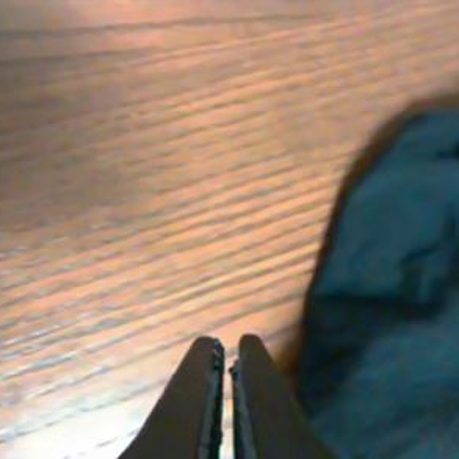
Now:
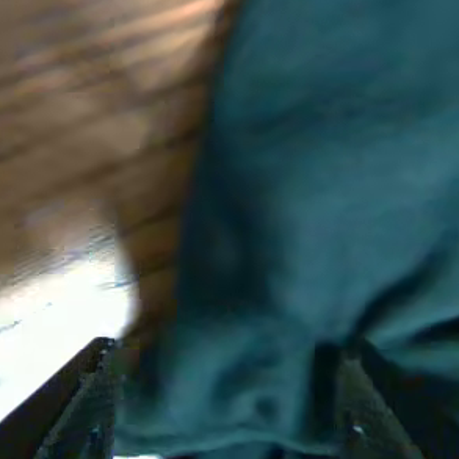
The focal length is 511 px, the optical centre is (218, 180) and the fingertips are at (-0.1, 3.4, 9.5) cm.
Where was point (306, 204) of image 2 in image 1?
[360, 363]
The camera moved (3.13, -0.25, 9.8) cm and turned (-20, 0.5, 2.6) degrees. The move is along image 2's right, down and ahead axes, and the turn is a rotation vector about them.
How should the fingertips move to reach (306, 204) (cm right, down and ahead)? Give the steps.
In image 1: (360, 363)
Lens distortion: too large to triangulate
Depth ≈ 13.6 cm
Right of the camera = (x − centre x) × depth / focal length = (306 − 218) × 13.6 / 511 = 2.3 cm
Down from the camera = (y − centre y) × depth / focal length = (204 − 180) × 13.6 / 511 = 0.6 cm
From the fingertips = (right, down, depth) − fingertips = (2.3, 0.6, 13.6) − (-0.1, 3.4, 9.5) = (2.4, -2.8, 4.1) cm
If I closed now, would that point be between the fingertips? no
